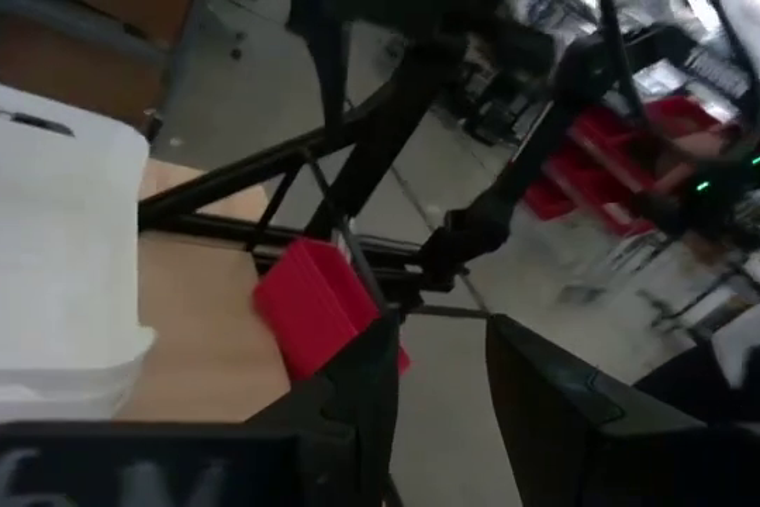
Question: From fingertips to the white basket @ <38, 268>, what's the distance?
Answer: 0.225 m.

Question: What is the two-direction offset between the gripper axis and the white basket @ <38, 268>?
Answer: Left: 0.194 m; down: 0.026 m.

